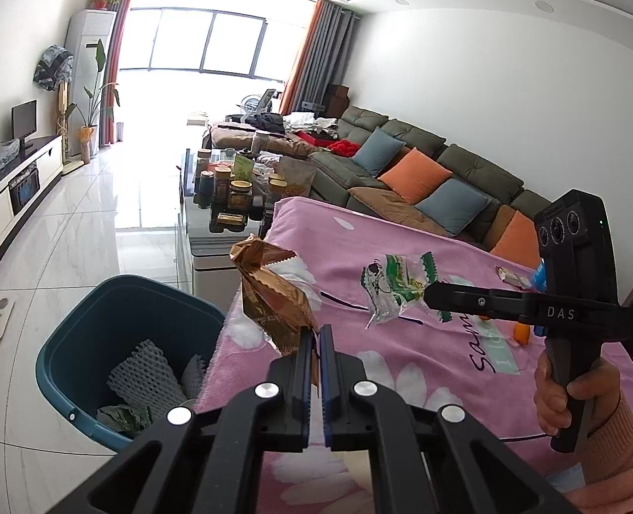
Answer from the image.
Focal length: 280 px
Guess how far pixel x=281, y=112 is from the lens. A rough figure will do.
It's 3.4 m away.
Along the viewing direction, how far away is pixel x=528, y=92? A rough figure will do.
Approximately 1.4 m.
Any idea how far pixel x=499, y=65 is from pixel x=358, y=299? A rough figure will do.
About 2.4 m.
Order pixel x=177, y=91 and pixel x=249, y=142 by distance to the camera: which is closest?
Pixel x=249, y=142, I think.
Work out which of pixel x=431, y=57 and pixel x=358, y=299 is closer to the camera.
Pixel x=358, y=299 sits closer.
